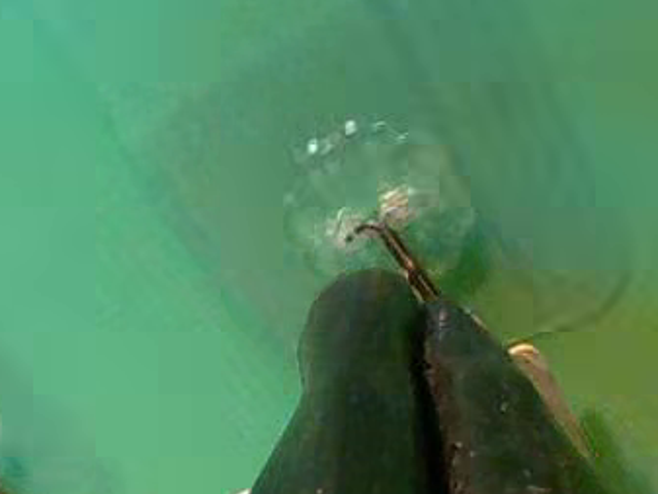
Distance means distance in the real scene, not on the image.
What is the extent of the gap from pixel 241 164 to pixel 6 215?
0.140ft

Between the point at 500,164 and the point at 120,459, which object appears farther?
the point at 120,459

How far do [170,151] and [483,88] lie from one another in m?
0.044

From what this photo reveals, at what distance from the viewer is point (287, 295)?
11.9cm

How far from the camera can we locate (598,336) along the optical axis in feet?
0.356

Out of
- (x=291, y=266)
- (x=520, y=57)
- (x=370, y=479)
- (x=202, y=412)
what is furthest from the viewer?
(x=202, y=412)

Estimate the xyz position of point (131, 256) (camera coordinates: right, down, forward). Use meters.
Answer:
(-0.031, 0.002, 0.123)

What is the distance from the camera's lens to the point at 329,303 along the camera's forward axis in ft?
0.326

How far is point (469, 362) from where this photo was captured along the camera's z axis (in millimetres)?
83

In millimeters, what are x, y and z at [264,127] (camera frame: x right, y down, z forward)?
(-8, -15, 106)

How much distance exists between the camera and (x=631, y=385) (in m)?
0.110

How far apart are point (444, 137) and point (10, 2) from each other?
2.34 inches

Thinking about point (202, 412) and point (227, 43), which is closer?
point (227, 43)

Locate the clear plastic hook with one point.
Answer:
(375, 205)

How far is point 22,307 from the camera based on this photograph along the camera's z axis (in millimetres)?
136

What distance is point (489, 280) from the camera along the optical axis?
0.109m

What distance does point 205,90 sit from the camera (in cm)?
10.5
